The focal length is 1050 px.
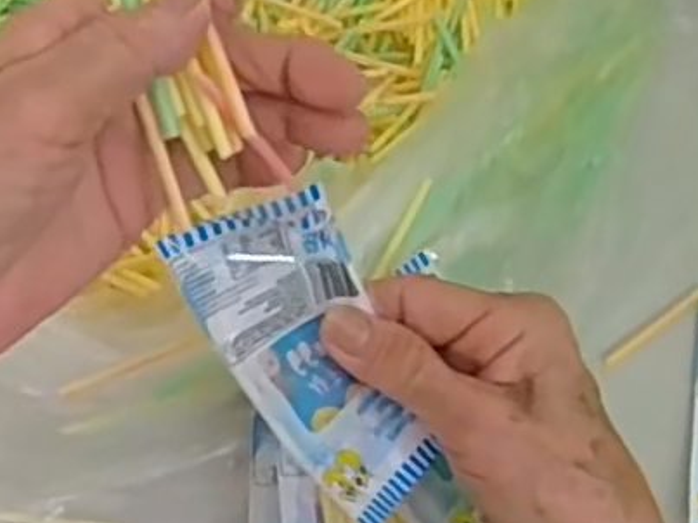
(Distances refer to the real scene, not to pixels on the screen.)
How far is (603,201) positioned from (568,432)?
187 mm

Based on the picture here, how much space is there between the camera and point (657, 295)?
45.6 cm

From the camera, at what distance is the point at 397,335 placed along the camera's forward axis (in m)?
0.325

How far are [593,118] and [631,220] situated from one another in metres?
0.049

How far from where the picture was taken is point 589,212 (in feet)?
1.531

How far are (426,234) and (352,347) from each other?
0.360 feet

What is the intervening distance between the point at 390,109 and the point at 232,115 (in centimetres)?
18.3

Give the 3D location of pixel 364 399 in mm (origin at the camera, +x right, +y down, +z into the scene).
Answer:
(5, 44, 337)

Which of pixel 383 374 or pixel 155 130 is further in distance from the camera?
pixel 383 374

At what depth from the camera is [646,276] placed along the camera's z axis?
46.0 cm

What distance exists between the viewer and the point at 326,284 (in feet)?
1.078

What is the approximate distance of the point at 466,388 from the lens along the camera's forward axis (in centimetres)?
30.9

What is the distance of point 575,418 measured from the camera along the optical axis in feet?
1.016

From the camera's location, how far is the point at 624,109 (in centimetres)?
48.9

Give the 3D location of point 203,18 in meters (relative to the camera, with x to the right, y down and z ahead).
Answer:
(-0.038, -0.064, 0.274)

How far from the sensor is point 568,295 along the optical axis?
449 mm

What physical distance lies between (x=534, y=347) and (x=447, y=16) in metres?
0.221

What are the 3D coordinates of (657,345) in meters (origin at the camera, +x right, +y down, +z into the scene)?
(0.128, 0.035, 0.443)

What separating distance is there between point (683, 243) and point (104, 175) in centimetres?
28.1
